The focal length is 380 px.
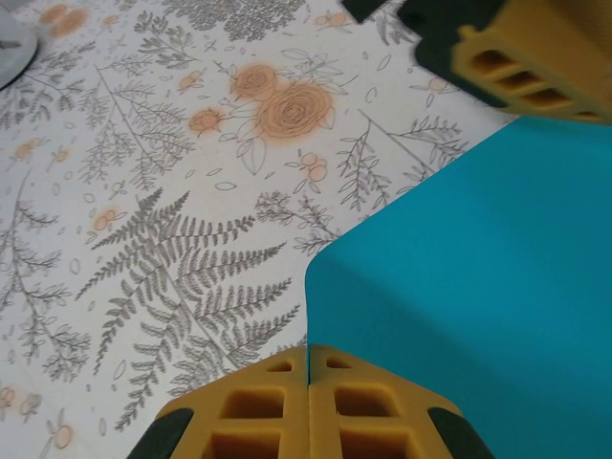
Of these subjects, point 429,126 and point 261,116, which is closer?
point 429,126

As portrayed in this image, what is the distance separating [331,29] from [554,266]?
190 mm

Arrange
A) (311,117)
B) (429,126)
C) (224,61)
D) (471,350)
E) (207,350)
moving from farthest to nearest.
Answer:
(224,61) > (311,117) > (429,126) > (207,350) > (471,350)

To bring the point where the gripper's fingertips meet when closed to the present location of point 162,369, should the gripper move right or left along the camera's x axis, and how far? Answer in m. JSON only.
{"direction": "left", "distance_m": 0.062}

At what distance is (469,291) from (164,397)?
128mm

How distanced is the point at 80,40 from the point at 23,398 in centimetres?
29.7

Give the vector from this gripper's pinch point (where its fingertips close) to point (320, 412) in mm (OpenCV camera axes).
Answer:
(2, -3, -30)

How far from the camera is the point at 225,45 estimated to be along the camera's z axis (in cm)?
26.2

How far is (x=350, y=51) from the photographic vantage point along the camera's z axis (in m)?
0.223

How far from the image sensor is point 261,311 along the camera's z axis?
0.160 meters

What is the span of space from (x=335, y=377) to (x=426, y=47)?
0.090 metres

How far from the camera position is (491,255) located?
13.8 centimetres

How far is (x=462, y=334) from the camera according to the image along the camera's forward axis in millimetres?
130

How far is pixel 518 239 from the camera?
0.137 meters

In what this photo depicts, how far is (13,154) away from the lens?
272 millimetres

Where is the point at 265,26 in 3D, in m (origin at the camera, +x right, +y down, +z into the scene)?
(-0.029, -0.140, 0.260)

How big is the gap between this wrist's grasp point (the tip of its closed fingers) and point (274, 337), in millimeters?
62

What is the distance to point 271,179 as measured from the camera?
19.3cm

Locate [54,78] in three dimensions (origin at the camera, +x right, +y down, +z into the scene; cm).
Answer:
(-20.8, -12.4, 30.8)

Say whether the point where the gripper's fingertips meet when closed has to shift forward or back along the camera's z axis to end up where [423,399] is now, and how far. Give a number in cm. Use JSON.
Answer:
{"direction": "back", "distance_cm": 2.7}

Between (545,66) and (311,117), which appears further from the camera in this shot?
(311,117)

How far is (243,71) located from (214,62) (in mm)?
28

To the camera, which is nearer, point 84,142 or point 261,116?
point 261,116

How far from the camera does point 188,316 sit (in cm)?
16.9

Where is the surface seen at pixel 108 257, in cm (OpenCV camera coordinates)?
(-10.5, 1.5, 19.9)

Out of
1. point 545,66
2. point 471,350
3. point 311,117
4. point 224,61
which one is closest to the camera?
point 545,66

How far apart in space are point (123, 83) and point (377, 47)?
0.606ft
